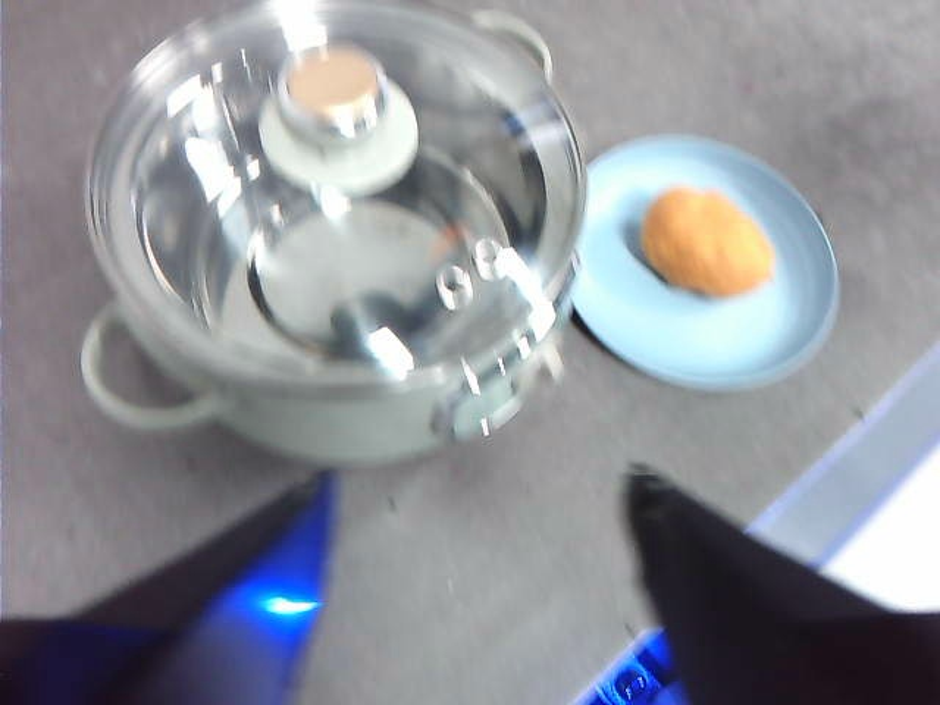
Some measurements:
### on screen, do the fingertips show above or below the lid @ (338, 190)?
below

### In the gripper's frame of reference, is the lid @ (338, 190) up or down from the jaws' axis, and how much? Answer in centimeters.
3.6 cm up

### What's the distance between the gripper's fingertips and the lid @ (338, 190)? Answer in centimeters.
20.2 cm

